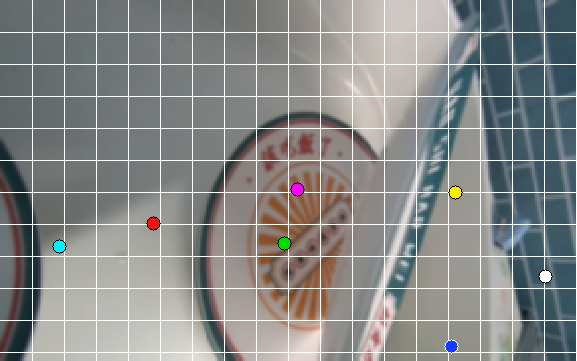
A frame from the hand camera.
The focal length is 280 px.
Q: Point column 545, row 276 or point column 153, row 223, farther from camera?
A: point column 545, row 276
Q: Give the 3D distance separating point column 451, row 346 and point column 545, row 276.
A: 19.4 in
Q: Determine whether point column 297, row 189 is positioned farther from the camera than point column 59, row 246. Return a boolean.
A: true
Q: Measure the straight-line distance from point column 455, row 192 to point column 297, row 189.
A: 5.3 in
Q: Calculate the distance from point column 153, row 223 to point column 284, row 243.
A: 3.1 in
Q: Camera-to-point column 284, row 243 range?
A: 7.4 in
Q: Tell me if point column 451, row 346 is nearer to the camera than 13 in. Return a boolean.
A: true
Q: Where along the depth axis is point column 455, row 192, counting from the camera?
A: 8.8 in
